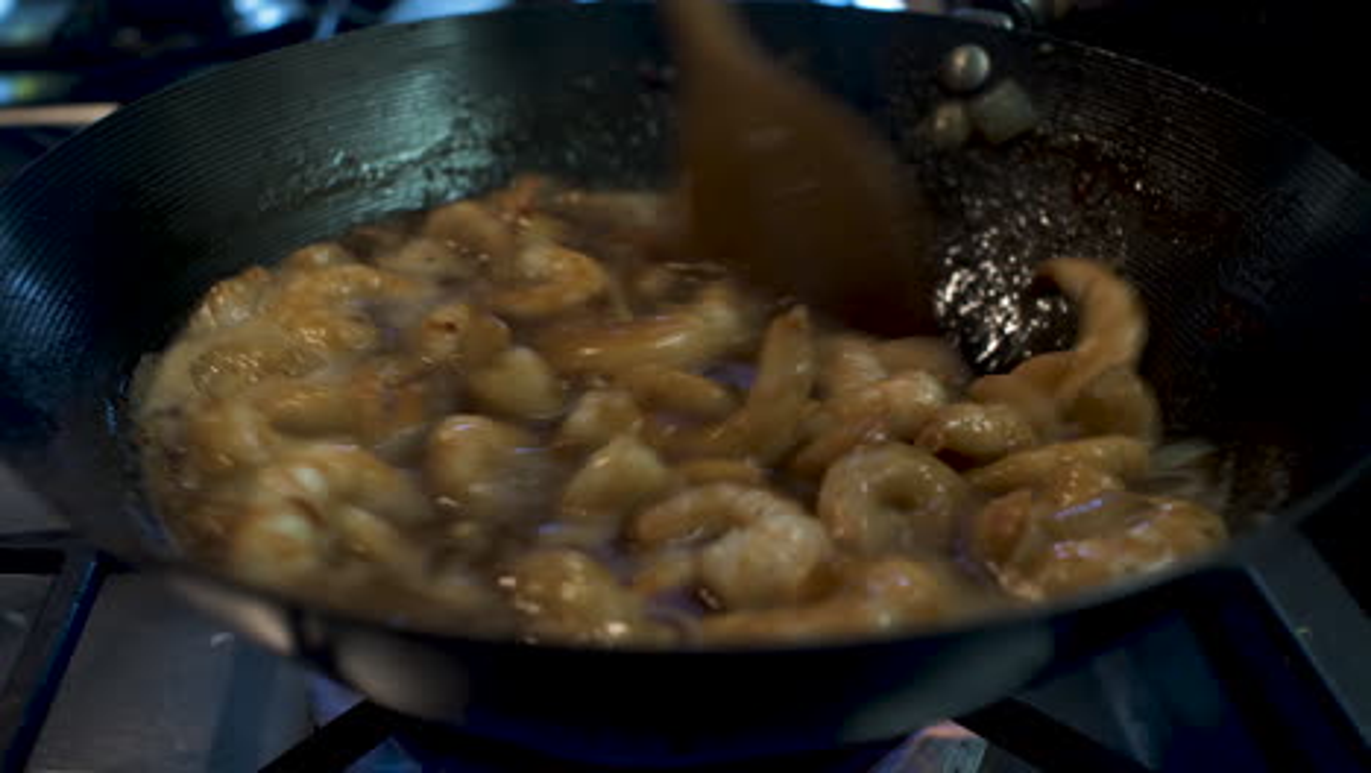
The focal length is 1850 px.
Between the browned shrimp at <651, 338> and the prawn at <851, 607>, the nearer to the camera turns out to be the prawn.
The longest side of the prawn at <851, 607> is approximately 5.1 cm.
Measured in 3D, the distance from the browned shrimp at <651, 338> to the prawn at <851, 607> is 13.7 cm.
